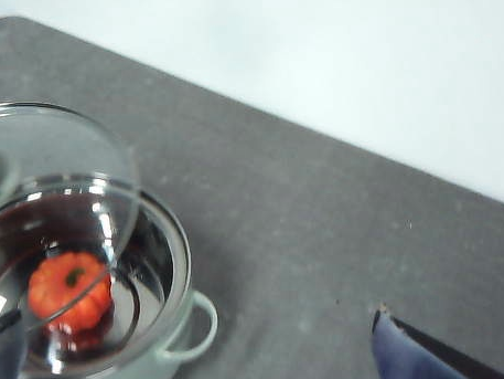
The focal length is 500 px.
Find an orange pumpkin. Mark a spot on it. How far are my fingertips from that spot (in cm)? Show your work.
Where the fingertips would meet: pixel (200, 323), depth ≈ 13.4 cm
Orange pumpkin: pixel (65, 275), depth ≈ 48.3 cm
Ahead = object depth - fingertip depth = 48.3 - 13.4 = 34.9 cm
Right of the fingertips ≈ -13.1 cm
Down from the fingertips ≈ 2.1 cm
Straight-line distance = sqrt(ahead^2 + right^2 + down^2) = sqrt(34.9^2 + (-13.1)^2 + 2.1^2) = 37.3 cm
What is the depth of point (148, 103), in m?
0.835
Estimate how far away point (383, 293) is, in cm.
62.7
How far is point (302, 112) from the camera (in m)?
0.813
